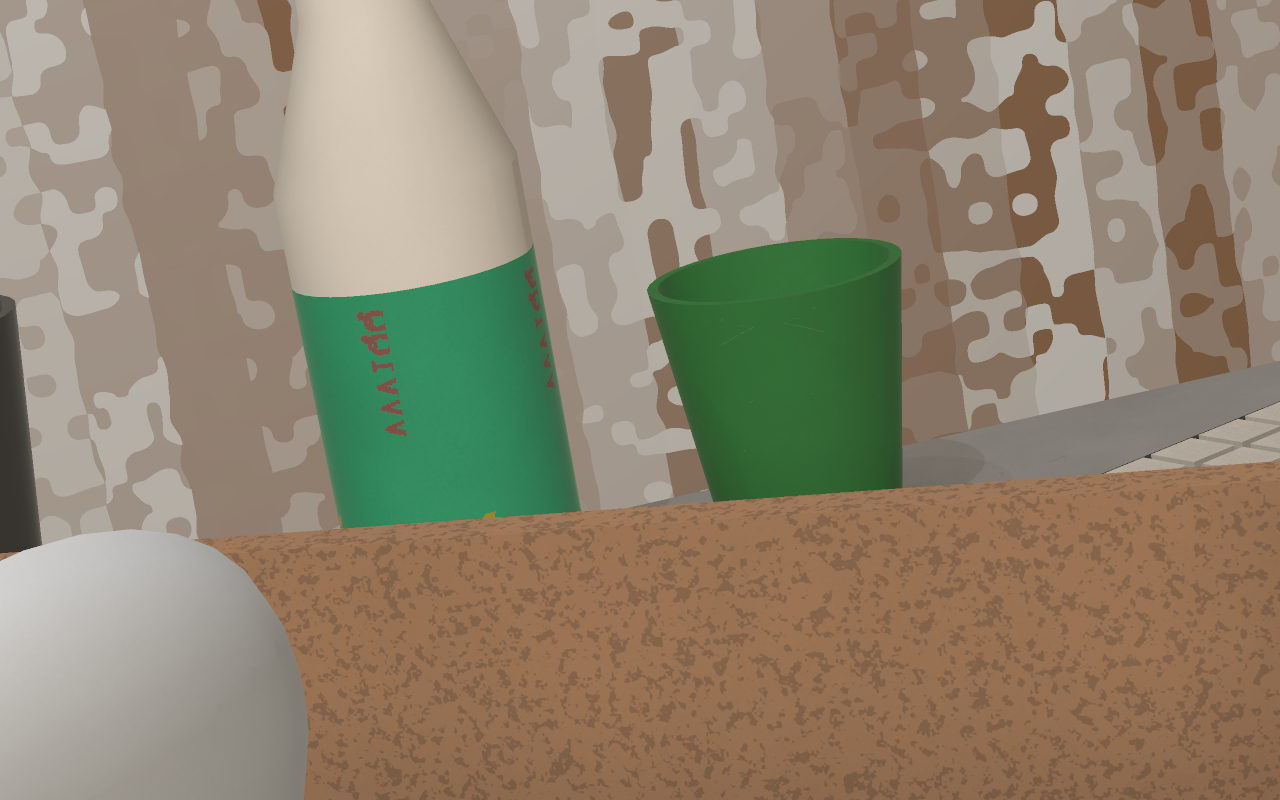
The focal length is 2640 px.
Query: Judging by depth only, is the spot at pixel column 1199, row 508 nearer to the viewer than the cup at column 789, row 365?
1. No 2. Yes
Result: 2
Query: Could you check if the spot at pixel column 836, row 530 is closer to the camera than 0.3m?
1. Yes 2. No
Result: 2
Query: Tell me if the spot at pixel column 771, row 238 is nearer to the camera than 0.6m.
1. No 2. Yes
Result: 1
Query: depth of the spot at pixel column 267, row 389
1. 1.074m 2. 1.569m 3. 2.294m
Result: 1
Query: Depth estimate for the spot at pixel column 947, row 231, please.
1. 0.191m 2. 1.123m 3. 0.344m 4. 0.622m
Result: 2
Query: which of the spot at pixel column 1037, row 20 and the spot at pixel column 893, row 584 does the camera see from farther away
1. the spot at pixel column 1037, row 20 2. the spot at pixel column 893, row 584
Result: 1
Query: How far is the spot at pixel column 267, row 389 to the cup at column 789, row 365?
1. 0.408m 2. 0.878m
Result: 1
